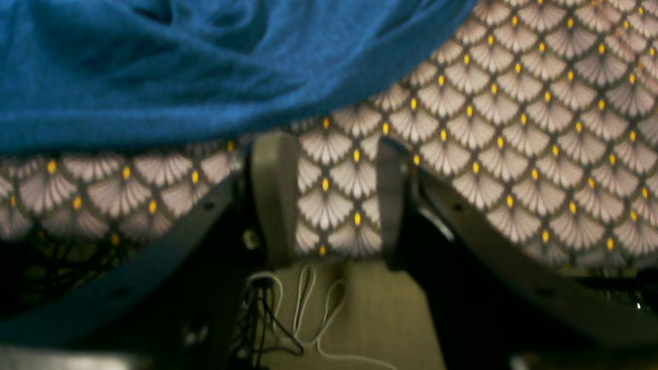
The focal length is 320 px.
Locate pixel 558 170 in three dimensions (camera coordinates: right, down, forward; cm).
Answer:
(15.1, -1.0, 20.4)

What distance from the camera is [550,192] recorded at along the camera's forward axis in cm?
19.9

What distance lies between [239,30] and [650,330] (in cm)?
22.4

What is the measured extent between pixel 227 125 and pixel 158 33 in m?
0.066

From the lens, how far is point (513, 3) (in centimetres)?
23.7

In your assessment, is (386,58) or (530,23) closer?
(386,58)

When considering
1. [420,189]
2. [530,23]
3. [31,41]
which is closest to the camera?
[420,189]

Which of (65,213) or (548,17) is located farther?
(548,17)

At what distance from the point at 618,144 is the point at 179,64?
292 mm

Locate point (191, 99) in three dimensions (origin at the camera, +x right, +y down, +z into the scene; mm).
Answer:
(-85, -53, 198)

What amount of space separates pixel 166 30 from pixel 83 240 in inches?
5.12

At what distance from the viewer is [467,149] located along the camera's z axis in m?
0.205

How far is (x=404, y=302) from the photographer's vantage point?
0.846 m

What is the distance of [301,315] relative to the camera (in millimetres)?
818

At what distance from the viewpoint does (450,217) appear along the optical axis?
7.7 cm

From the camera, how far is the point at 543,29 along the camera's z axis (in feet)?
0.758

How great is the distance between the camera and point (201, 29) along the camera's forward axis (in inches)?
7.74

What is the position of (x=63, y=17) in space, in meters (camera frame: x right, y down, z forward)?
(-0.161, -0.102, 0.192)

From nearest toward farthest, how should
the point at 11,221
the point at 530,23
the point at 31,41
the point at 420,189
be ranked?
the point at 420,189 → the point at 11,221 → the point at 31,41 → the point at 530,23

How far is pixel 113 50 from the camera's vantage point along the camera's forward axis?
19.0 cm

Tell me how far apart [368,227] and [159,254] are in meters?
0.134

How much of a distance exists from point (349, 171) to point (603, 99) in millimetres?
191

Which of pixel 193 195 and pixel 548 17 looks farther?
pixel 548 17
